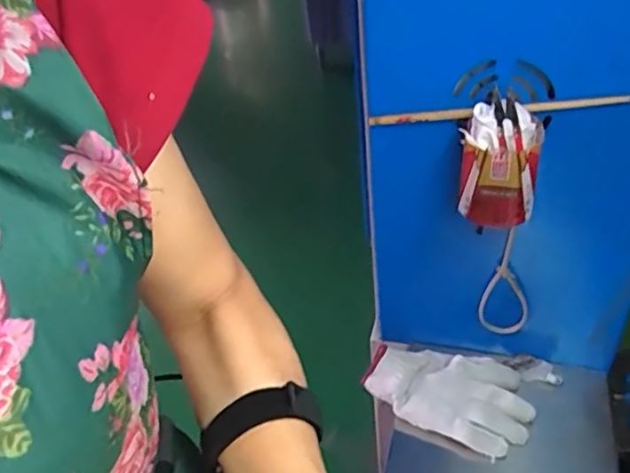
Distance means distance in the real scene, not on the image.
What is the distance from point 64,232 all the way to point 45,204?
0.47 inches

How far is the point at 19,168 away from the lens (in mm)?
202

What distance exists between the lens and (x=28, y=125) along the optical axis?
0.672ft

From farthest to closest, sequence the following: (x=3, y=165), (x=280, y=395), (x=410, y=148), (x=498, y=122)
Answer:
(x=410, y=148) → (x=498, y=122) → (x=280, y=395) → (x=3, y=165)

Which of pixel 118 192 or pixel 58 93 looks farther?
pixel 118 192

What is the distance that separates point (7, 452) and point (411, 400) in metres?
0.547

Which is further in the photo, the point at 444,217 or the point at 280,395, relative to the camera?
the point at 444,217

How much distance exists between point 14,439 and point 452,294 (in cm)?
62.3

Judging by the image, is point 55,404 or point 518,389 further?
point 518,389

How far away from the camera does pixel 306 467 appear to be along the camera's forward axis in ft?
1.091

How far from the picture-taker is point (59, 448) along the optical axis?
0.681ft

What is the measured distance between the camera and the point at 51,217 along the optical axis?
0.218 metres

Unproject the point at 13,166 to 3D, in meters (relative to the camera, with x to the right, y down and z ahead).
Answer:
(-0.100, -0.023, 0.201)

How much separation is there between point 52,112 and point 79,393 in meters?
0.099

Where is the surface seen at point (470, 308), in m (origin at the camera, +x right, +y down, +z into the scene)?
(0.190, 0.087, 0.742)

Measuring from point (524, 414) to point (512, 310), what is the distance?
0.117 m

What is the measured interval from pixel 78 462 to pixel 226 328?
0.545ft

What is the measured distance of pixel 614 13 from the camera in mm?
676

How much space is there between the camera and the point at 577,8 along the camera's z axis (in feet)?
2.305

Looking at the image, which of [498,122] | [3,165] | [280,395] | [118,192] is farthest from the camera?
[498,122]

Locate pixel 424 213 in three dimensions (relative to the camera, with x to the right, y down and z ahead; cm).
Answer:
(13.1, -2.7, 73.0)

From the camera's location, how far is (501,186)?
1.721 feet

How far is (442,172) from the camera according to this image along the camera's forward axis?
669mm
